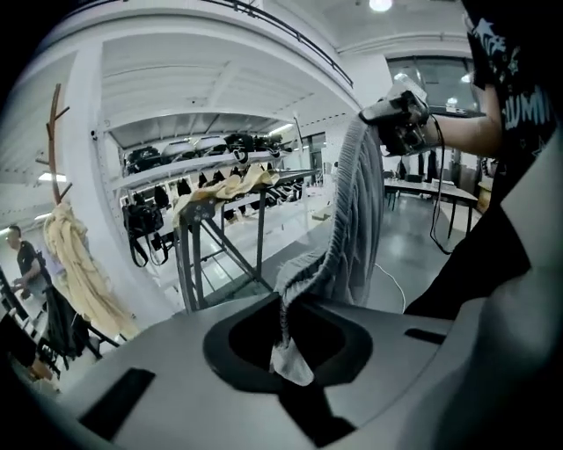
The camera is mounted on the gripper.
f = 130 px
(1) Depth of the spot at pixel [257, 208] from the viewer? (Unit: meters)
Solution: 2.04
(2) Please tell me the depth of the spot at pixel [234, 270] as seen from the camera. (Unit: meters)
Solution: 1.41
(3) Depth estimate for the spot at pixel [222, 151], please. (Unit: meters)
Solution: 1.01
